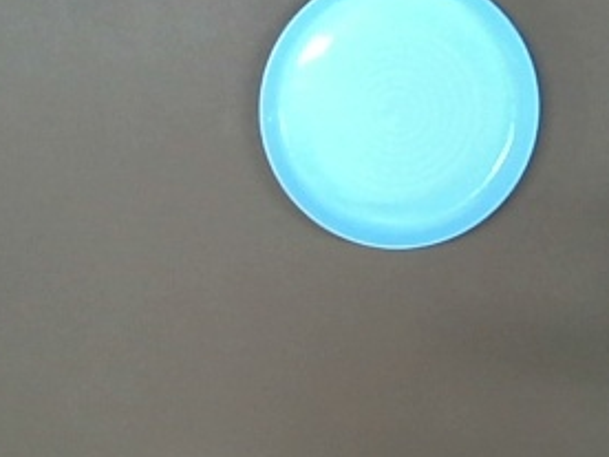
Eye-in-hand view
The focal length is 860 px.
1. Camera distance of the spot at pixel (274, 140)? Round it.
59 cm
2. Estimate how far from the lens the spot at pixel (151, 239) is. Round it.
62 cm
3. What distance is there between the spot at pixel (159, 217) and the spot at pixel (215, 40)? Round it.
13 cm
4. If I'm looking through this camera, how far away is the spot at pixel (140, 422)? Round it.
64 cm
5. depth from camera for the spot at pixel (568, 237)
Round it.
59 cm
6. 30 cm: is the spot at pixel (215, 40) farther than that from the camera? Write 1 for yes and 0 for no.
1
